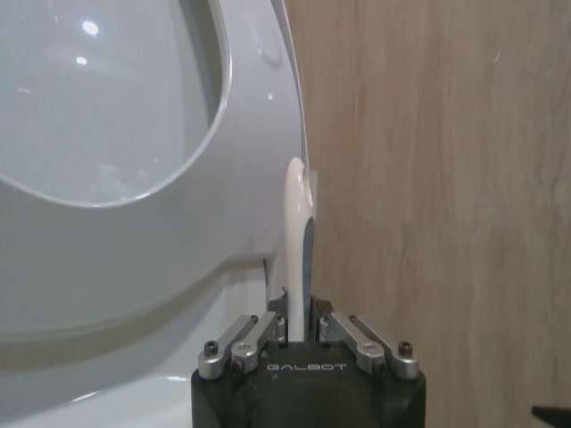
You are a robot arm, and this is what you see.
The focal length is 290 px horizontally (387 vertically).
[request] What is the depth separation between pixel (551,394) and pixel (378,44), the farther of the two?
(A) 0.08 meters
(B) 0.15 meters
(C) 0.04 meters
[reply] (B)
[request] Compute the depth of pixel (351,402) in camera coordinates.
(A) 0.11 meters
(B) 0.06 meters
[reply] (A)
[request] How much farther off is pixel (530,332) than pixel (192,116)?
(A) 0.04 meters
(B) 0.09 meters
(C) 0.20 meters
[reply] (B)
